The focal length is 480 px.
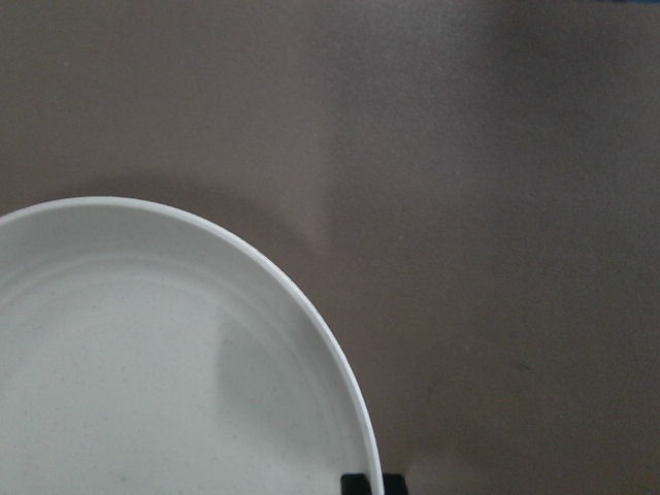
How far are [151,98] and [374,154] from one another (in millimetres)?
94

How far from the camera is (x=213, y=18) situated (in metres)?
0.191

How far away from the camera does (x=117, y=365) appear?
0.594ft

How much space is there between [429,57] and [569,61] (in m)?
0.050

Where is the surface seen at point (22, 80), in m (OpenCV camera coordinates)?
(-0.131, -0.070, 0.201)

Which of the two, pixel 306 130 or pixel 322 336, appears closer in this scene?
pixel 322 336

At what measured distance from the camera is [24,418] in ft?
0.601

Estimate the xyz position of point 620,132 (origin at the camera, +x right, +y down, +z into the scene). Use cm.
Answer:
(10.3, -4.0, 16.9)

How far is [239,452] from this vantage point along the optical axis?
176 mm

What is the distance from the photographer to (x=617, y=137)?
169mm

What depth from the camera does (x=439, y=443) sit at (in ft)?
0.563

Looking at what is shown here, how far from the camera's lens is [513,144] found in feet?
0.570

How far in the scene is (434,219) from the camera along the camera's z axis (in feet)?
0.577

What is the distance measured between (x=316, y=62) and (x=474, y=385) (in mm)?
135

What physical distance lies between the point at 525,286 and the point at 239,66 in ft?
0.450

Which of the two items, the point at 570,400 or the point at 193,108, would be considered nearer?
the point at 570,400

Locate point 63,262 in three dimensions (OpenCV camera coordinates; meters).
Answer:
(-0.098, 0.006, 0.175)

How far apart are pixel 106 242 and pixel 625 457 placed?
19.7 centimetres

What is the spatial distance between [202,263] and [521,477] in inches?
5.36

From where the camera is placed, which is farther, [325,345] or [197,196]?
[197,196]

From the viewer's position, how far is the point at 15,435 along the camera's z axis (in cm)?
18.3
